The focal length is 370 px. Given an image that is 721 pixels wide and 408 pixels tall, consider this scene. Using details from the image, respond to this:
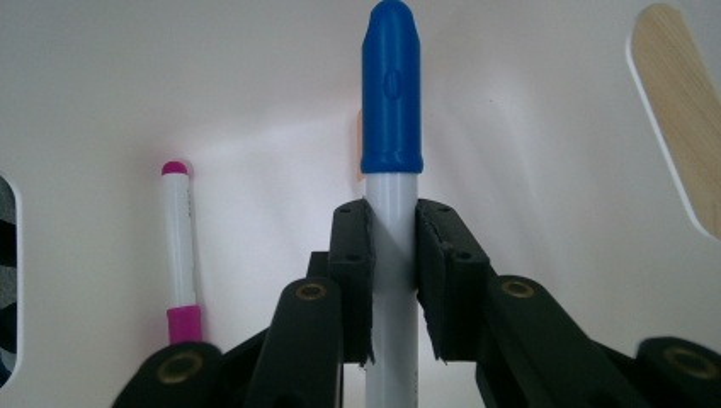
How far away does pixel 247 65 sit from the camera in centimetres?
18.4

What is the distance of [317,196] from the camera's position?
22.5 centimetres

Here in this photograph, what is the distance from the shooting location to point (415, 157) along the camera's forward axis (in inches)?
3.73

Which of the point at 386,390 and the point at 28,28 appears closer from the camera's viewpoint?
the point at 386,390

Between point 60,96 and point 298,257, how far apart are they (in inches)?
5.33

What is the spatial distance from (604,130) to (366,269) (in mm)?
145

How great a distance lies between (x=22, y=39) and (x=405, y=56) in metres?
0.145

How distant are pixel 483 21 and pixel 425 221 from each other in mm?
139

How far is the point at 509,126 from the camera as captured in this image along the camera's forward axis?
0.219 meters

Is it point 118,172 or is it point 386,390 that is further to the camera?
point 118,172

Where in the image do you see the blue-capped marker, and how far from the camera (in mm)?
(391, 94), 94 mm

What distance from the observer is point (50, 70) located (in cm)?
15.0

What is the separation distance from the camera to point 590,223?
0.194 meters

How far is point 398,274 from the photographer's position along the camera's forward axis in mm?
94

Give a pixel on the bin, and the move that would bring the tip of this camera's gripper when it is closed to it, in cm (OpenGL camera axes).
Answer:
[271, 225], offset (-6.2, -0.6, -11.0)

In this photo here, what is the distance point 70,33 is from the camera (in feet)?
0.473

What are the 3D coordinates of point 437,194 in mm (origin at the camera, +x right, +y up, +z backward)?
(47, 6, -222)

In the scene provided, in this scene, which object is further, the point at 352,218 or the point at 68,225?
the point at 68,225

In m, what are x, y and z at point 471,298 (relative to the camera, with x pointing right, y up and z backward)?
(0.022, -0.019, -0.073)
